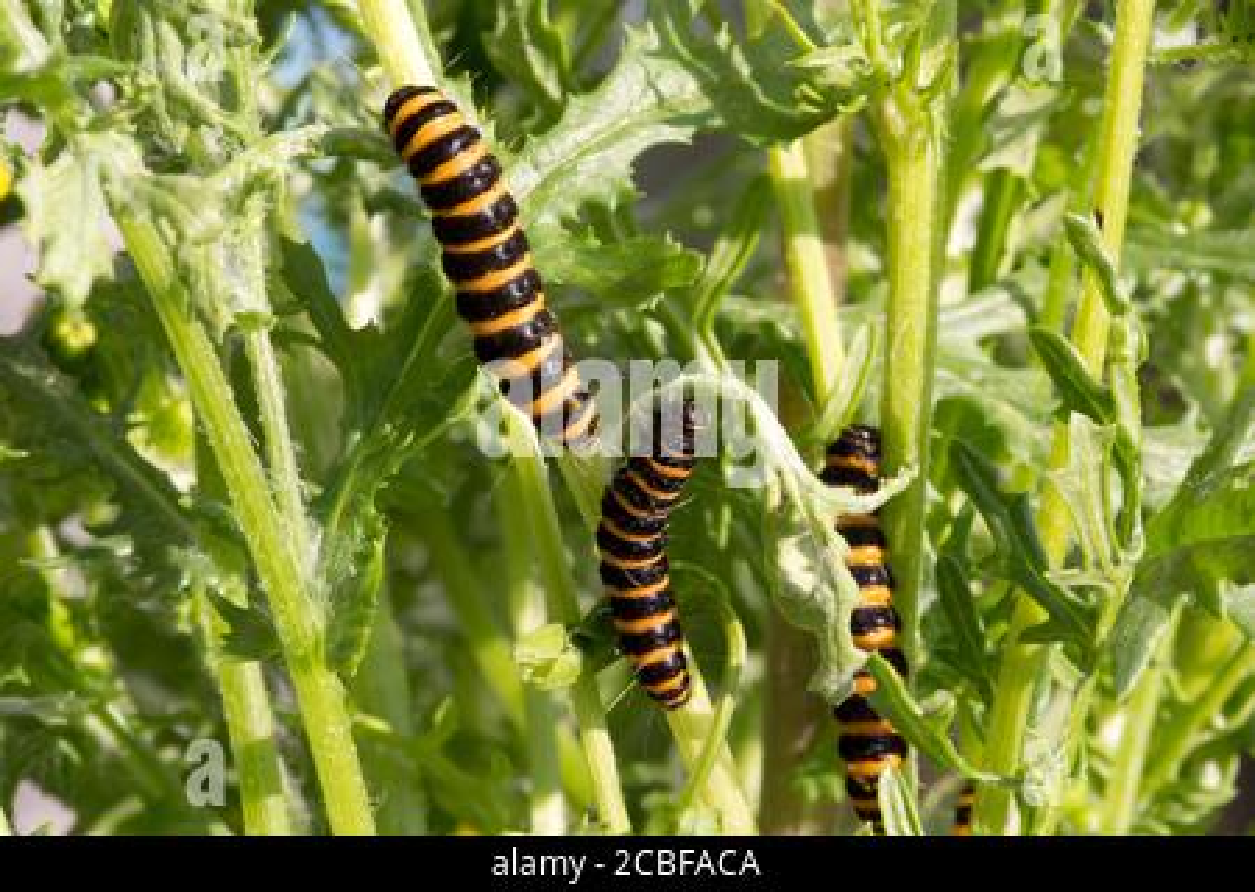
Prompt: Which is nearer in depth, the surface at (x=34, y=372) or the surface at (x=221, y=62)? Use a full sentence.
Response: Between the surface at (x=34, y=372) and the surface at (x=221, y=62), the one more in the foreground is the surface at (x=221, y=62).

Prompt: please estimate depth for the green leaf at (x=1022, y=550)
In meters, please. Use a full sentence.
Response: From where the picture was taken, the green leaf at (x=1022, y=550) is about 0.206 m away.

Prompt: Of the surface at (x=787, y=355) and the surface at (x=389, y=32), which lies nearer to the camera? Use a full sentence.
Response: Depth-wise, of the surface at (x=787, y=355) and the surface at (x=389, y=32), the nearer is the surface at (x=389, y=32).

Prompt: How far off is the green stem at (x=257, y=533) from whoever took this picture? In meters, please. Use a full sentence.
Response: The camera is separated from the green stem at (x=257, y=533) by 0.192 m.

Prompt: I'd like to know the distance between the green stem at (x=257, y=533) and the surface at (x=221, y=62). In meters, please. Use a full sentence.
Response: The real-world distance between the green stem at (x=257, y=533) and the surface at (x=221, y=62) is approximately 0.029 m.

Prompt: Work out how far the green leaf at (x=1022, y=550) is from the surface at (x=389, y=32). In meters, please. Use a full sentence.
Response: distance from the green leaf at (x=1022, y=550) to the surface at (x=389, y=32) is roughly 0.054 m

